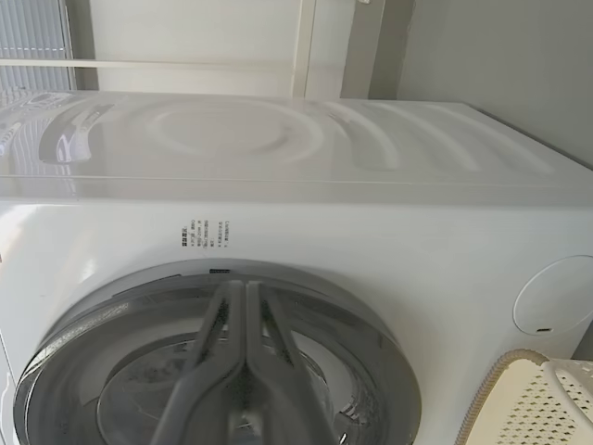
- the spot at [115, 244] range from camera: 404 millimeters.
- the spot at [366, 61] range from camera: 1073 millimeters.
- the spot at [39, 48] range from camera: 1071 millimeters.
